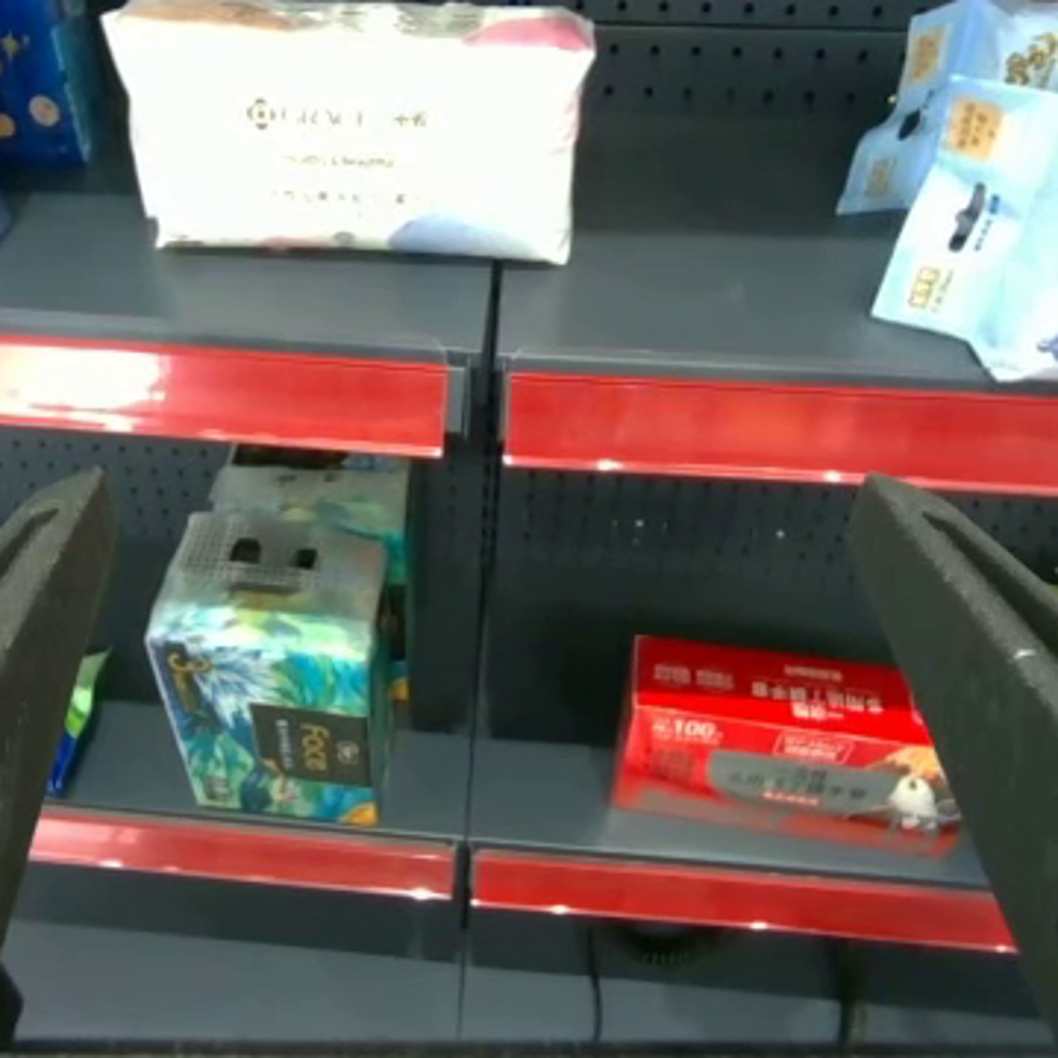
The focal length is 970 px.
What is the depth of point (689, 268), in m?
0.47
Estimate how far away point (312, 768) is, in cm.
63.2
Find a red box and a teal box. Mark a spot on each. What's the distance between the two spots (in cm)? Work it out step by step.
Red box: at (774, 745), depth ≈ 63.0 cm
Teal box: at (263, 621), depth ≈ 56.8 cm
Gap across the image ≈ 33.3 cm
Depth gap = 63.0 - 56.8 = 6.2 cm
Total distance = sqrt(gap across the image^2 + depth gap^2) = sqrt(33.3^2 + 6.2^2) = 33.9 cm
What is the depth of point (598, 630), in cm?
80.0
